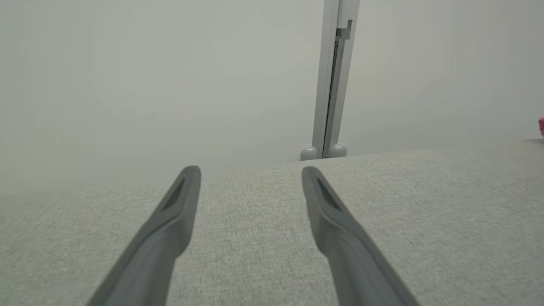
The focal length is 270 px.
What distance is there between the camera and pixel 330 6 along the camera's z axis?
50.8 cm

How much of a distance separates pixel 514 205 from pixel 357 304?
23.7cm

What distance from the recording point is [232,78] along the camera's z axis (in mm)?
528

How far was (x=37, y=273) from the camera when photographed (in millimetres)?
158

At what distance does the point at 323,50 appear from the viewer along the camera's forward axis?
0.543m

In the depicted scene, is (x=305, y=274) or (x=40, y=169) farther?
(x=40, y=169)

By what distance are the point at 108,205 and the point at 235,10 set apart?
0.399m

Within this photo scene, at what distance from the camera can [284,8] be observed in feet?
1.611

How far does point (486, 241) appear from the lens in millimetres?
180

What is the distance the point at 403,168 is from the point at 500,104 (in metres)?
0.626

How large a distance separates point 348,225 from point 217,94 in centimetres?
49.7

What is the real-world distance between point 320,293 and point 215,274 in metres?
0.063

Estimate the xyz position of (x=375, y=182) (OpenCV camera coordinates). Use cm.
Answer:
(10.0, 2.9, 26.2)

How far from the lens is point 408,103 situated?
2.098 ft

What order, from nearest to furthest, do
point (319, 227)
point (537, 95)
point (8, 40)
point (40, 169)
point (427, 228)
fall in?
point (319, 227) < point (427, 228) < point (8, 40) < point (40, 169) < point (537, 95)

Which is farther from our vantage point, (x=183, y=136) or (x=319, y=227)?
(x=183, y=136)

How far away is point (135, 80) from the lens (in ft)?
1.614

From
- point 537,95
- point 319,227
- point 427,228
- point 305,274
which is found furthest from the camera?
point 537,95

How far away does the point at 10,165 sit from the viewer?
511 millimetres

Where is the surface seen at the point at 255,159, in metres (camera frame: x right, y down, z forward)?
(-0.039, 0.016, 0.619)

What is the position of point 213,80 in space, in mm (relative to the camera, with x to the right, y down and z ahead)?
(-116, -143, 522)

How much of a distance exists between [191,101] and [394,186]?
16.39 inches
